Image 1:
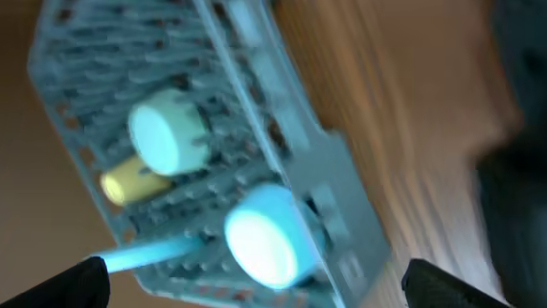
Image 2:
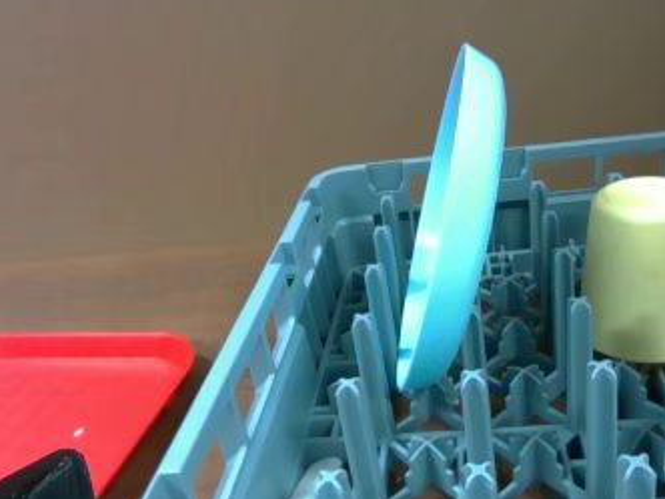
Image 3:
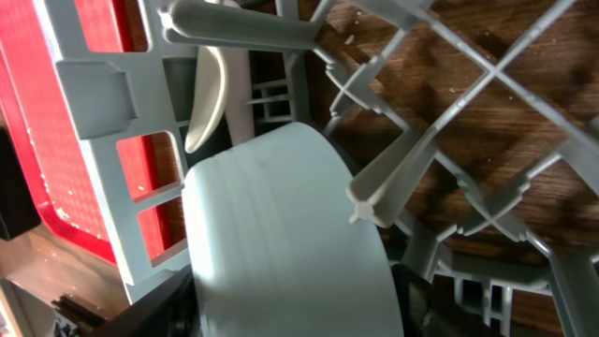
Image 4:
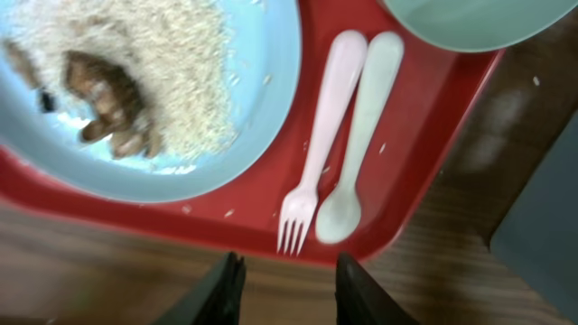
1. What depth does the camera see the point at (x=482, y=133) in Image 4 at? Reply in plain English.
The camera's distance to the point at (x=482, y=133) in Image 4 comes out to 0.22m.
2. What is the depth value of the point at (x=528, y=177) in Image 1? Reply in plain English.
The camera sees the point at (x=528, y=177) in Image 1 at a depth of 0.11m.
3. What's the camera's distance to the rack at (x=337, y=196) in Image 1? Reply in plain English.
The distance between the lens and the rack at (x=337, y=196) in Image 1 is 0.31m.
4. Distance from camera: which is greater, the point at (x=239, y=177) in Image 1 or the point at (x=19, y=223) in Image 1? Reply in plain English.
For the point at (x=239, y=177) in Image 1 versus the point at (x=19, y=223) in Image 1, the deeper object is the point at (x=19, y=223) in Image 1.
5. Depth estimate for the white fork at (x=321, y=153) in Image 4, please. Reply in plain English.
The depth at the white fork at (x=321, y=153) in Image 4 is 0.21m.
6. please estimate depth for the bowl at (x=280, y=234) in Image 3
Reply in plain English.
Looking through the camera, the bowl at (x=280, y=234) in Image 3 is about 0.08m away.
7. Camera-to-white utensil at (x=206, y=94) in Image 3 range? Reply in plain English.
The white utensil at (x=206, y=94) in Image 3 has a depth from the camera of 0.14m.
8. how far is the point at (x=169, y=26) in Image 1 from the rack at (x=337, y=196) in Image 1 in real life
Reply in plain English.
The distance of the rack at (x=337, y=196) in Image 1 from the point at (x=169, y=26) in Image 1 is about 0.31m.
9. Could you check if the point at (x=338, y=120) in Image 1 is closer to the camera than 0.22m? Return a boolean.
false
